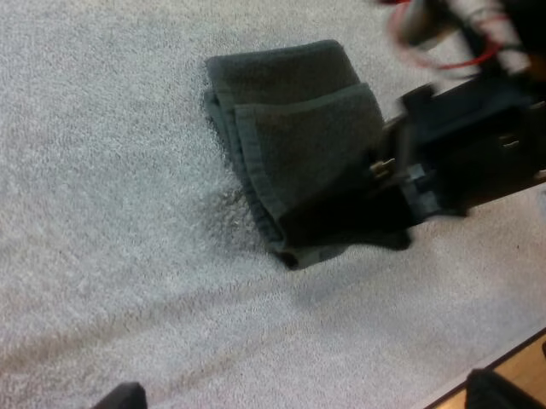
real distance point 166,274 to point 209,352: 5.6 centimeters
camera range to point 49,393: 28.4 centimeters
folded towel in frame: Y
